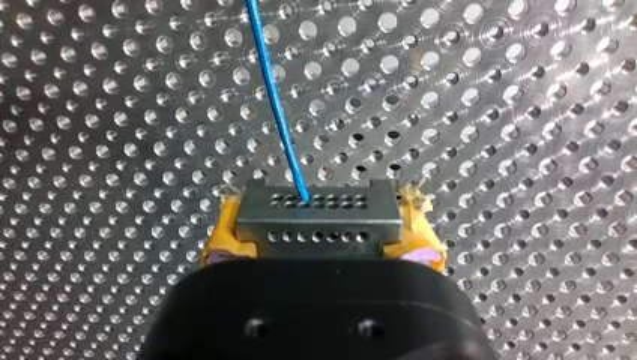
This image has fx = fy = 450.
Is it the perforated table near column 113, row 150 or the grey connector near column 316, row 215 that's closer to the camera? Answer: The grey connector
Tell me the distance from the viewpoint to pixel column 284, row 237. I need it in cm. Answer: ~12.3 cm
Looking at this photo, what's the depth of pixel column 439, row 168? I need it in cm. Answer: ~24.6 cm
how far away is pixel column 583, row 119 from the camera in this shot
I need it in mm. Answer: ~222 mm
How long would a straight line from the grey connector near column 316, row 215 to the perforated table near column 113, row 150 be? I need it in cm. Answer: ~20.2 cm
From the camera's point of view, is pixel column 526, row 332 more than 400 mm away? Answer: No
